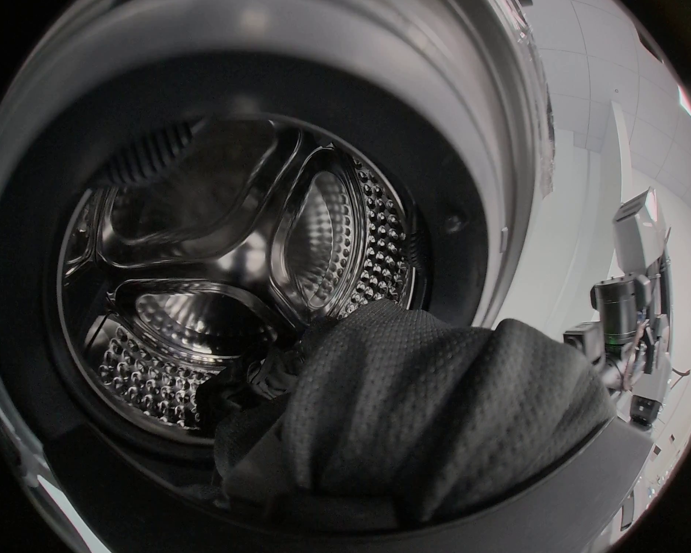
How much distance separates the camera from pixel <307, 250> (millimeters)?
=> Somewhere near 367mm.
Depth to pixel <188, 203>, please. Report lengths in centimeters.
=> It's 22.3cm away.
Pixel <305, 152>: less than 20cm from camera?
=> no
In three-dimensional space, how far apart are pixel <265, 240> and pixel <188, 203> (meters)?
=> Roughly 0.136m in a straight line.
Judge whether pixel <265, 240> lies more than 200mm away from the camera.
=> yes
